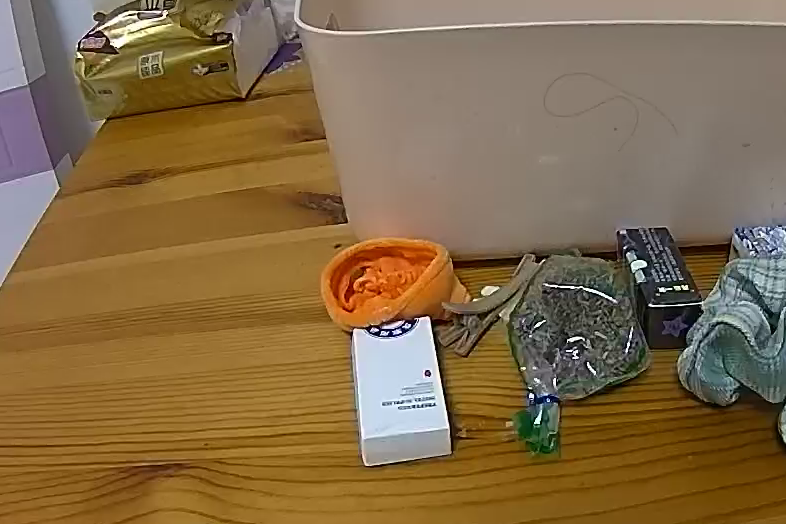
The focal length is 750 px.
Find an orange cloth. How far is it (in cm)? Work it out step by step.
Location: (375, 281)
Opposite edges: (321, 289), (453, 271)
Apparent size = √((453 - 321)² + (289 - 271)²) = 133 px
True size ≈ 5.5 cm
Distance from the camera = focal length × true size / apparent size = 750 × 5.5 / 133 = 31.0 cm
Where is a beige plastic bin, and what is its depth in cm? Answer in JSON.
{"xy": [525, 82], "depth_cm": 25.5}
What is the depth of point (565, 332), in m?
0.270
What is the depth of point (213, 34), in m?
0.463
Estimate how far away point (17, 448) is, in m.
0.271
